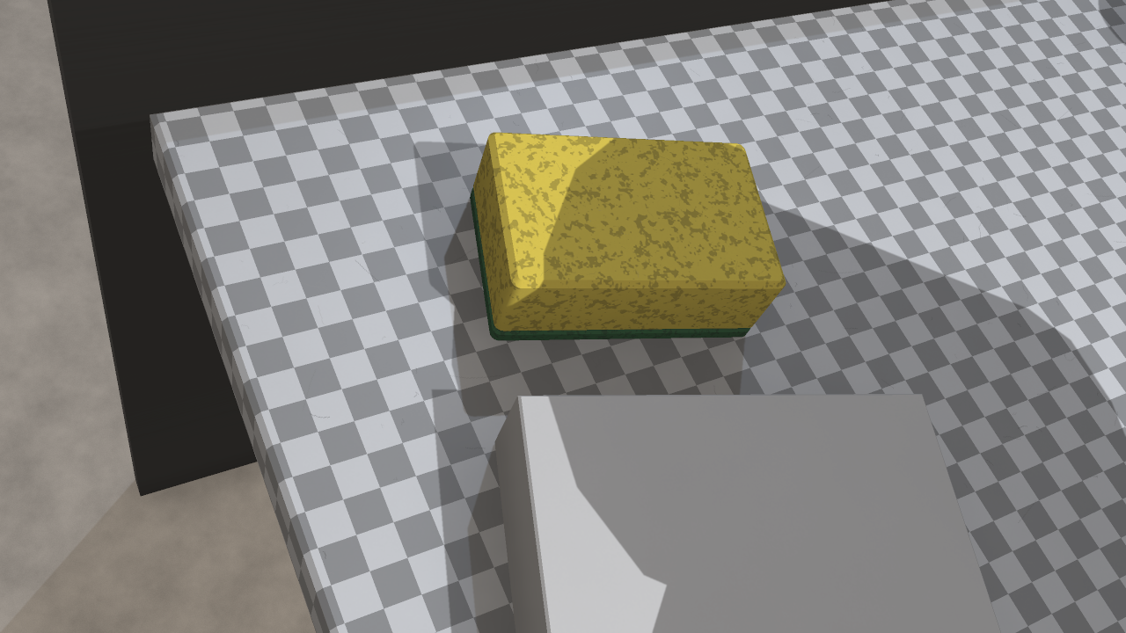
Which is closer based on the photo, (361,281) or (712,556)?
(712,556)

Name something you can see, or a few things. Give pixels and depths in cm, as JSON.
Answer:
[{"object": "sponge", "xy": [620, 238], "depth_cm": 36.8}]

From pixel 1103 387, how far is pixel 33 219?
116.4cm

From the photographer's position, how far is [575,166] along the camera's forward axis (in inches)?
14.95

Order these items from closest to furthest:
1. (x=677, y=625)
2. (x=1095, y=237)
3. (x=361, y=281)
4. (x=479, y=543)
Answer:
(x=677, y=625), (x=479, y=543), (x=361, y=281), (x=1095, y=237)

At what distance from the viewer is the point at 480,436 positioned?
358 mm

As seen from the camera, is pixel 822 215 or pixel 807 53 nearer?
pixel 822 215

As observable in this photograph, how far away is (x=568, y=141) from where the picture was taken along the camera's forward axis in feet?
1.26

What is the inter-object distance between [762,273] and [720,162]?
0.05 meters

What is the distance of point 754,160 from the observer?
45.8 cm

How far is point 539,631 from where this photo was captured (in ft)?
0.99

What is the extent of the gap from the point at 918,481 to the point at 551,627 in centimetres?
13.6

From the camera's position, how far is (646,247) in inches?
14.53

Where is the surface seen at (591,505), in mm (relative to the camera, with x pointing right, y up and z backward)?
(8, -56, -316)

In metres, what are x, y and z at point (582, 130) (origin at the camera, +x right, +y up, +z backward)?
(0.008, 0.077, -0.441)

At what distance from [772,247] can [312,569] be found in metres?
0.19

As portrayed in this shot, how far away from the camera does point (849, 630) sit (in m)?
0.32

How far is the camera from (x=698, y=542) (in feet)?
1.05
